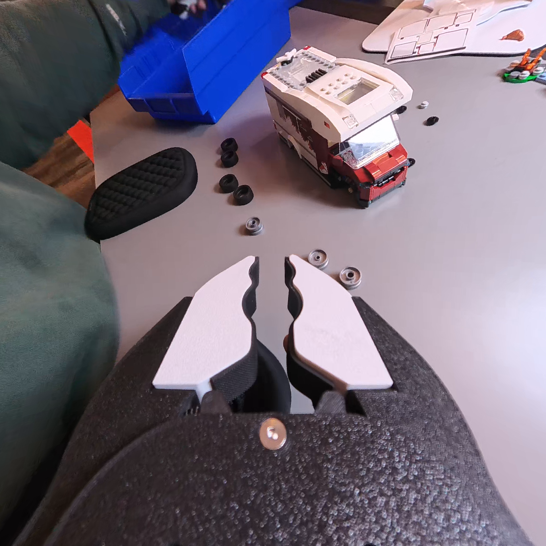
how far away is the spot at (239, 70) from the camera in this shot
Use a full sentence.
The spot at (239, 70) lies at roughly 0.387 m from the camera.
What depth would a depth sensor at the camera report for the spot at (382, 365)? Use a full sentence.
From the look of it, the spot at (382, 365) is 0.068 m from the camera.
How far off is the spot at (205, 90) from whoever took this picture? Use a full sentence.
The distance from the camera to the spot at (205, 90) is 0.351 m.
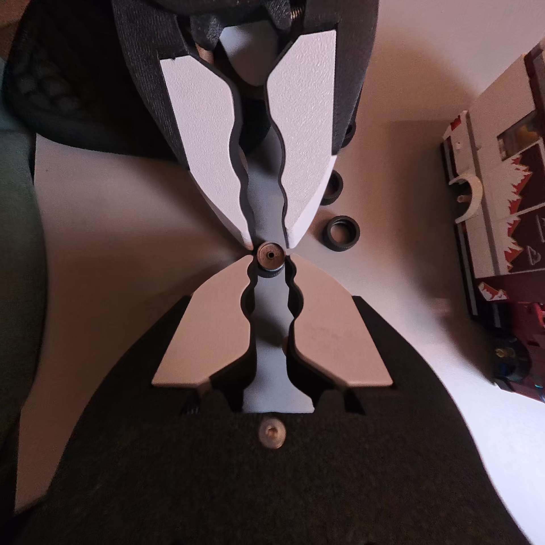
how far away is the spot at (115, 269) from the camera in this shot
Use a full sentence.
The spot at (115, 269) lies at roughly 0.156 m from the camera.
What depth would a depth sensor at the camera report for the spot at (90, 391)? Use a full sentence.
From the look of it, the spot at (90, 391) is 0.145 m from the camera.
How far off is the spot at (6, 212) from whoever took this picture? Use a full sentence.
The distance from the camera to the spot at (6, 212) is 0.140 m.
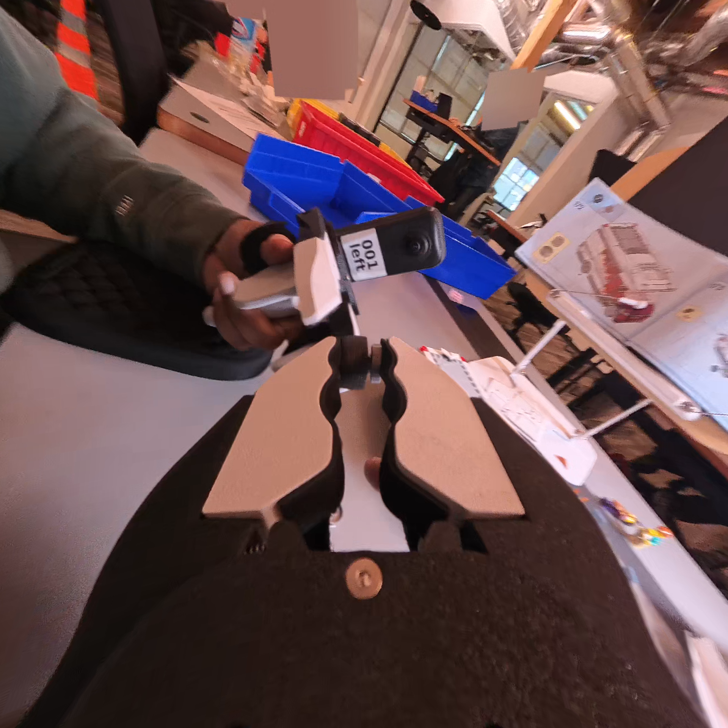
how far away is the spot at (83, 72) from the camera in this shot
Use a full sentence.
The spot at (83, 72) lies at roughly 1.505 m from the camera.
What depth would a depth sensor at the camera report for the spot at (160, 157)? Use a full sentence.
From the look of it, the spot at (160, 157) is 0.475 m from the camera.
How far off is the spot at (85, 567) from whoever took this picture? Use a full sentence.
The distance from the camera to the spot at (85, 567) is 0.145 m.
